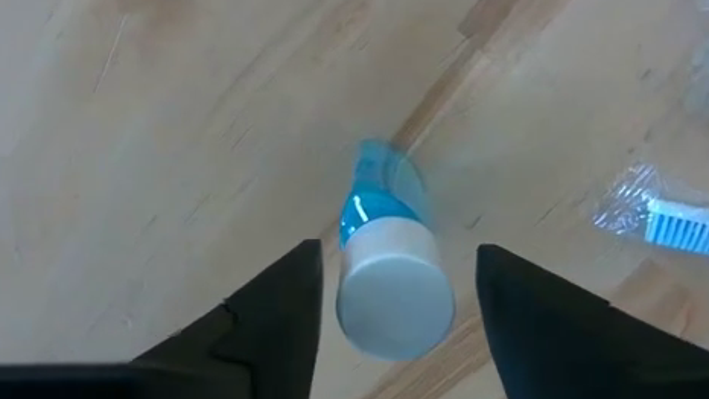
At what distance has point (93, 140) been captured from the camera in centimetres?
17.9

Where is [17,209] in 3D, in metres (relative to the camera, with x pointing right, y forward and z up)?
(-0.128, 0.186, -0.004)

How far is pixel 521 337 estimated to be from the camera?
3.33 inches

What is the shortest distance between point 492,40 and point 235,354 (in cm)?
14.0

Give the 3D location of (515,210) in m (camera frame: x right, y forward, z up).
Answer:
(0.059, 0.182, -0.004)

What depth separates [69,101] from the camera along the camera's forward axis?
0.175 m

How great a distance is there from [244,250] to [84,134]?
0.072 metres

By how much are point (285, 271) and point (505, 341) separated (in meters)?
0.042

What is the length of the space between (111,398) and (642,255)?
7.65 inches

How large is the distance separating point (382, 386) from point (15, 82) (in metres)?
0.181

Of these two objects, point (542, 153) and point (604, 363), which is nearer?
point (604, 363)

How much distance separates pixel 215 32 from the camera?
166 mm

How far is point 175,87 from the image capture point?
171 mm

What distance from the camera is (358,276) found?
90 mm

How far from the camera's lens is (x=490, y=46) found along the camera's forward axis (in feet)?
0.539

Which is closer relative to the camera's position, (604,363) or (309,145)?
(604,363)

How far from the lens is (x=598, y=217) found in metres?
0.181

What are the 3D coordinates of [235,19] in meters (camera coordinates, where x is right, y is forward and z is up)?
(-0.040, 0.164, 0.061)

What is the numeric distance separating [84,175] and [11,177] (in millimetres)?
28

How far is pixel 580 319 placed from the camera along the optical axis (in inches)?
2.79
